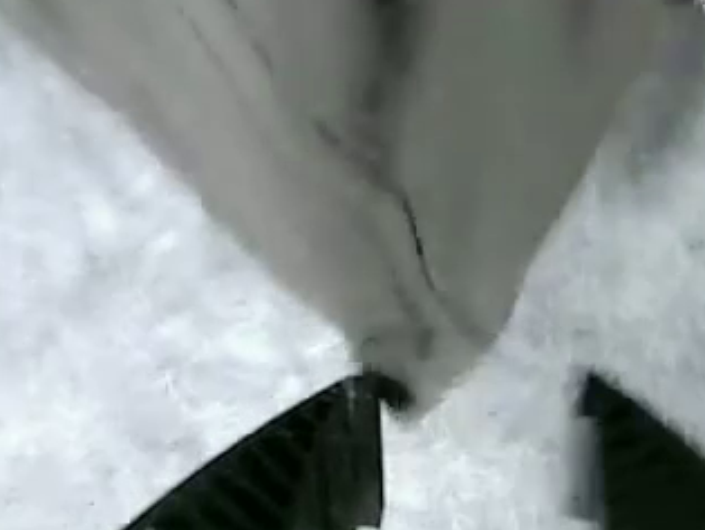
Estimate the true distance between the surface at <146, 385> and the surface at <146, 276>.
0.8 inches
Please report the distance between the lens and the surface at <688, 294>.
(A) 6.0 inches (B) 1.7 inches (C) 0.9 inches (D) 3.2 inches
A
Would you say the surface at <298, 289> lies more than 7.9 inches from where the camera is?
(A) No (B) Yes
A
